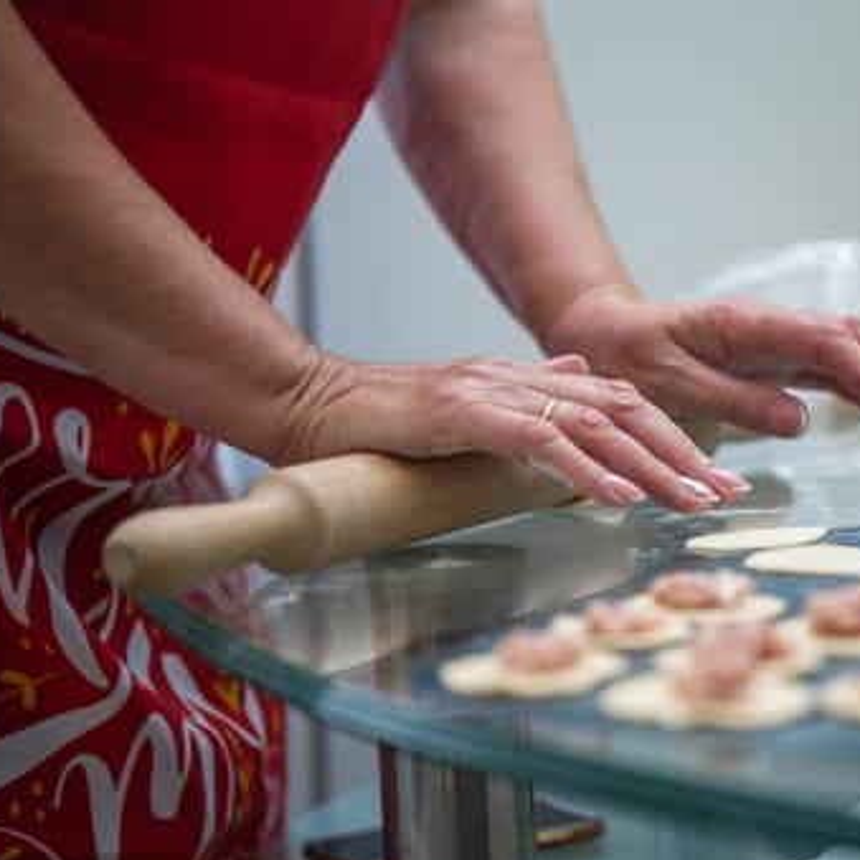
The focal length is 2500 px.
width across the wooden rolling pin (mm) = 41
object length the round dough disc located at (686, 714) (mm) = 70
est. distance the wooden rolling pin located at (328, 516) to the round dough disc located at (686, 714) (mm) = 235
